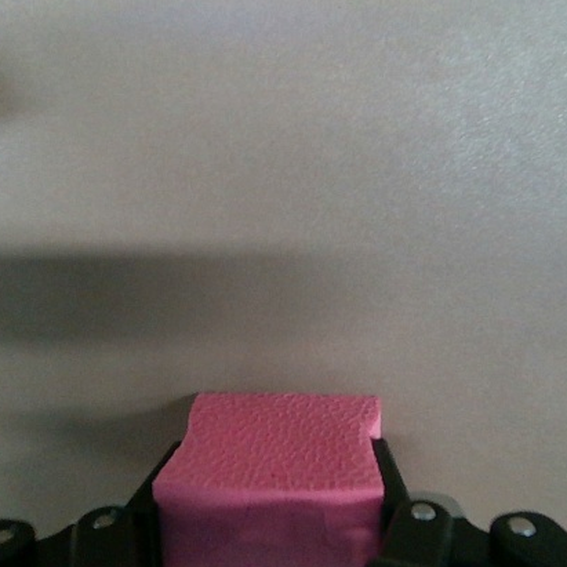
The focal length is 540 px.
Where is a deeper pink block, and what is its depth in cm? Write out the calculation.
Location: (266, 493)
Endpoints: (155, 494), (382, 494)
Size in pixels = 382 - 155 = 227 px
True size ≈ 5.2 cm
Depth = focal length * true size / size in pixels = 540 * 5.2 / 227 = 12.4 cm
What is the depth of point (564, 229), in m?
0.163
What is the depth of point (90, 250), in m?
0.170
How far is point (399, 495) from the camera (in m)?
0.124
